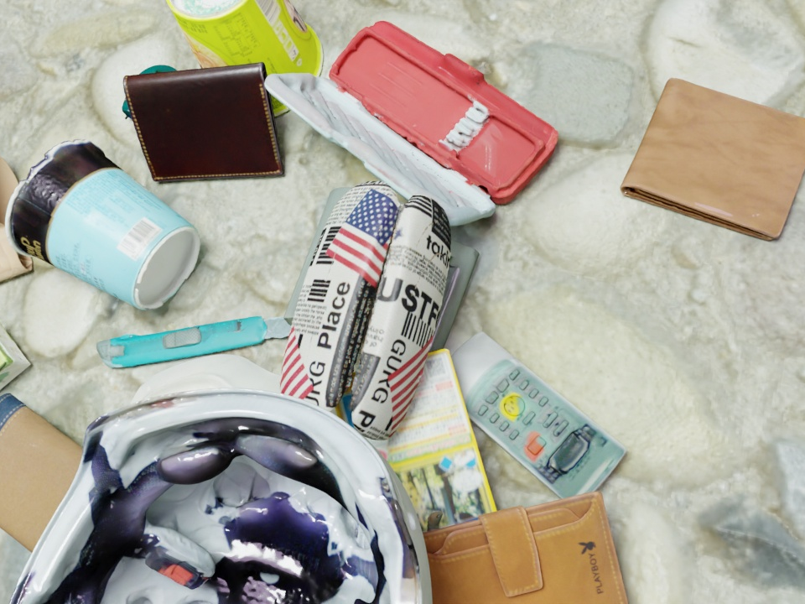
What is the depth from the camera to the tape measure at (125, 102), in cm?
70.1
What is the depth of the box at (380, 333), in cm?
50.5
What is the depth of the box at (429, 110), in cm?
61.0
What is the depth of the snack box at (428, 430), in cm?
52.2
